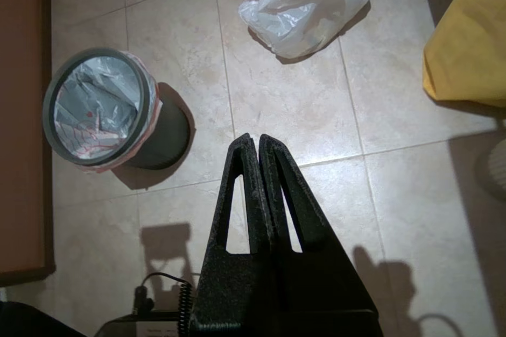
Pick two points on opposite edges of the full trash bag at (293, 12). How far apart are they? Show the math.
Physical size: about 28.0 cm
Edges: (238, 12), (358, 12)
Apparent size = 358 - 238 = 120 px
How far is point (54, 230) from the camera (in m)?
1.064
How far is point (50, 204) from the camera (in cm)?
107.5
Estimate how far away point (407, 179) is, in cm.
75.5
